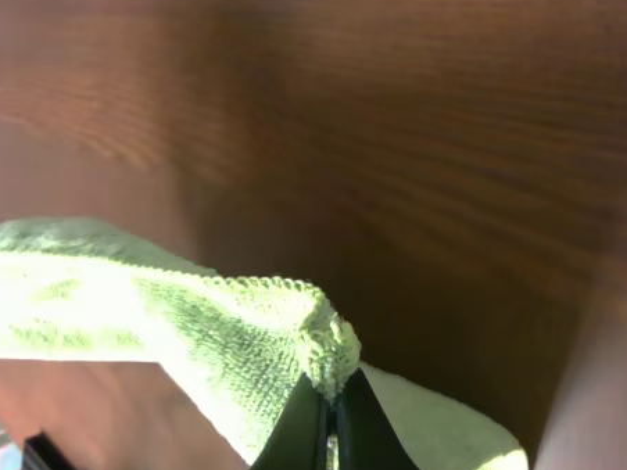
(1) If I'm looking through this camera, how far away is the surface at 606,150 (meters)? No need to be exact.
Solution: 0.21 meters
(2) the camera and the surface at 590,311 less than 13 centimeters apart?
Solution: no
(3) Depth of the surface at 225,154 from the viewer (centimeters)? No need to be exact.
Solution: 37 centimeters
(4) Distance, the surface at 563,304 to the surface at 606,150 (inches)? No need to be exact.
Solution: 3 inches
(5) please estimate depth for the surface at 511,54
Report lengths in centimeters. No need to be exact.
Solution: 24 centimeters
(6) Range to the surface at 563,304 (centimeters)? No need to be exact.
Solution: 23 centimeters
